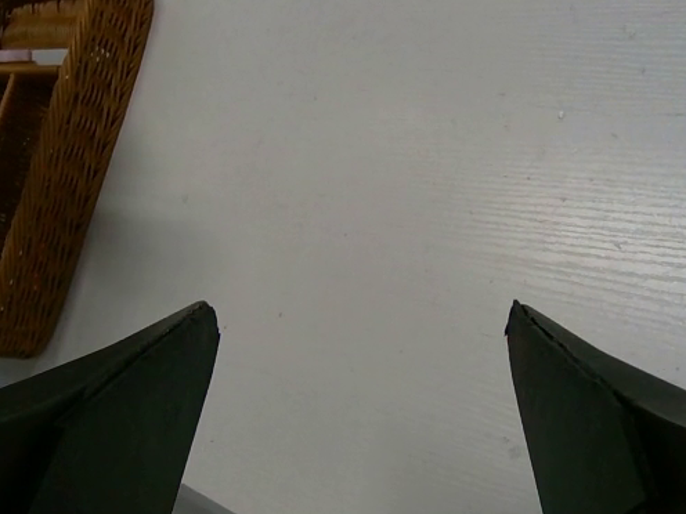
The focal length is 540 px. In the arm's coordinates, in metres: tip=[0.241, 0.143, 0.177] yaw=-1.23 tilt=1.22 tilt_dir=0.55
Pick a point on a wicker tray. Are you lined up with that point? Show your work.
Wicker tray: pixel (7, 288)
Spot straight below the gripper: (522, 360)
Gap right in the image ≈ -0.409 m
Gap up in the image ≈ 0.065 m
Image right, in the arm's axes = (cos(yaw), sin(yaw)) = (cos(-1.23), sin(-1.23)) = (0.334, -0.942)
Image up, in the arm's axes = (-sin(yaw), cos(yaw)) = (0.942, 0.334)
Move = gap right × image right + gap up × image up = -0.409 × (0.334, -0.942) + 0.065 × (0.942, 0.334) = (-0.075, 0.407) m
Goal = tip + move = (0.241, 0.143) + (-0.075, 0.407) = (0.166, 0.550) m
Length of the move = √((-0.075)² + 0.407²) = 0.414 m
Lined up (within 0.02 m)? 0.414 ≥ 0.02, so no
